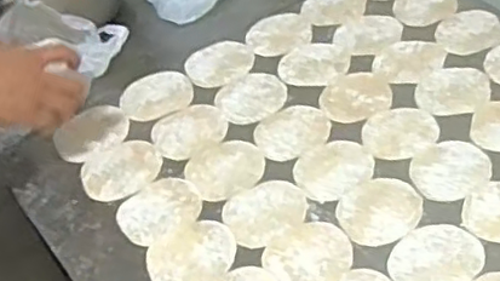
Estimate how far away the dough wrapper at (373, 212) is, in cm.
72.5
